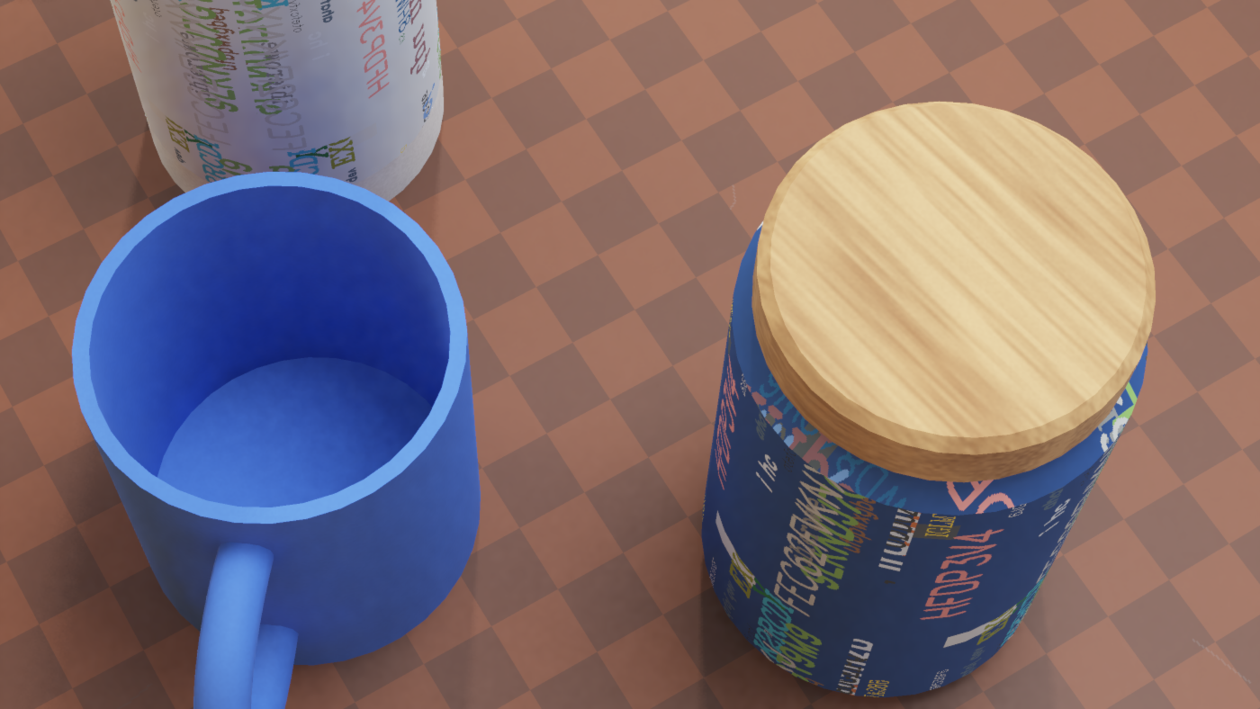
Question: Please report the distance between the lens and the spot at pixel column 76, row 378.
Answer: The depth is 0.411 m.

Question: What distance separates the jar at column 919, row 392 from the camera?
Answer: 0.363 m, roughly.

Question: For this image, determine the depth of the spot at pixel column 704, row 432.
Answer: The camera is 0.493 m from the spot at pixel column 704, row 432.

Question: How far back from the lens is the spot at pixel column 567, row 99?
Answer: Roughly 0.528 m.

Question: Is the spot at pixel column 235, row 380 less than 1 m from the camera?
Answer: yep

Question: Tell me how far into the scene the spot at pixel column 965, row 167 sits, measured from the camera.
Answer: 0.381 m, roughly.

Question: Estimate how far from the lens the spot at pixel column 905, row 354 is.
Answer: Depth: 0.366 m.

